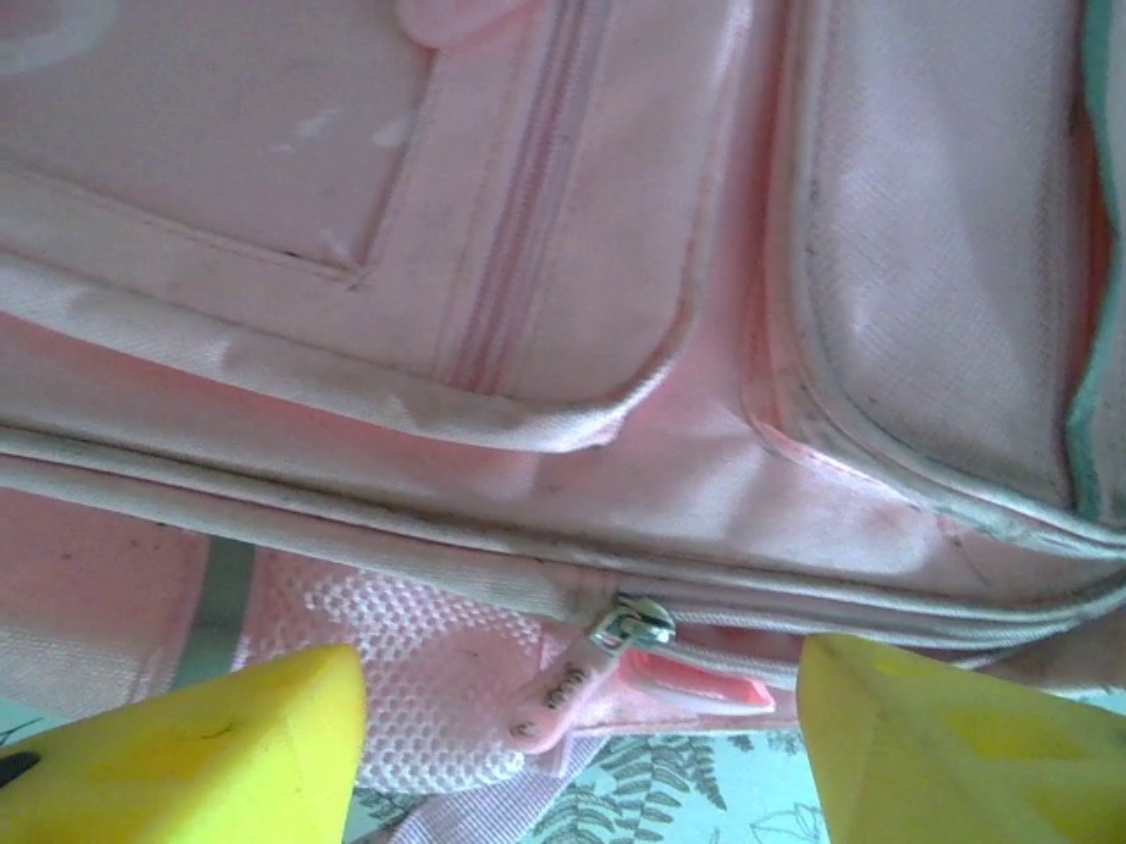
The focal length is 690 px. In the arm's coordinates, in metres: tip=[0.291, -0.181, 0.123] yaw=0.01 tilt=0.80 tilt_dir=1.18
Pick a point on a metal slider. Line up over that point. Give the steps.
Metal slider: at (630, 625)
Where the gripper would land: (479, 653)
Offset right in the image ≈ 0.025 m
Offset up in the image ≈ 0.006 m
Image right, in the arm's axes = (cos(yaw), sin(yaw)) = (cos(0.01), sin(0.01)) = (1.000, 0.010)
Image up, in the arm's axes = (-sin(yaw), cos(yaw)) = (-0.010, 1.000)
Move = offset right × image right + offset up × image up = 0.025 × (1.000, 0.010) + 0.006 × (-0.010, 1.000) = (0.025, 0.006) m
New position = tip + move = (0.291, -0.181) + (0.025, 0.006) = (0.316, -0.175) m
Length of the move = √(0.025² + 0.006²) = 0.026 m
Already lined up (within 0.02 m)? 0.026 ≥ 0.02, so no
